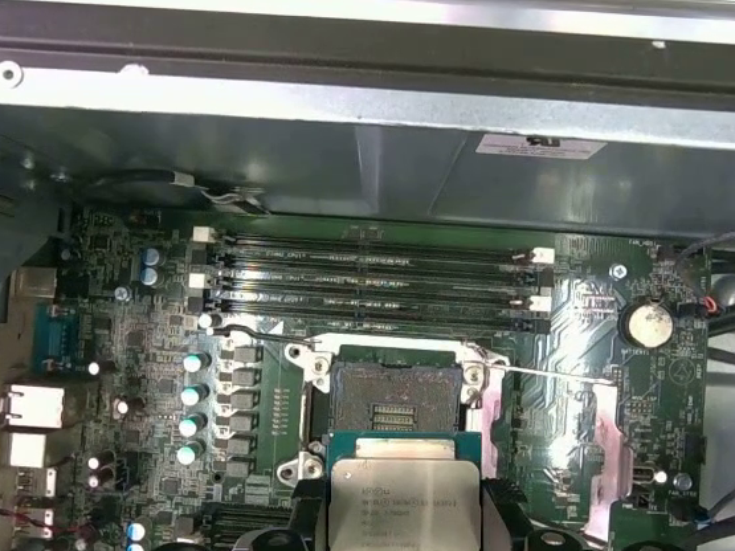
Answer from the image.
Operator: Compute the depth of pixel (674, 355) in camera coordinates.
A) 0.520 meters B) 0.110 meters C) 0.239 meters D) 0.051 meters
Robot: C
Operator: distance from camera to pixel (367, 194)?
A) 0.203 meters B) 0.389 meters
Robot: A
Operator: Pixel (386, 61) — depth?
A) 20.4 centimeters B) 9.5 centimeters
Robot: B
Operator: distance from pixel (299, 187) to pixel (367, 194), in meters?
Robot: 0.027 meters
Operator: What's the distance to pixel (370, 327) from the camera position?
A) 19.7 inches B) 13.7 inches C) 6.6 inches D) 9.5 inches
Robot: D
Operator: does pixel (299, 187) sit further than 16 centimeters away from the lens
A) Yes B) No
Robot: A
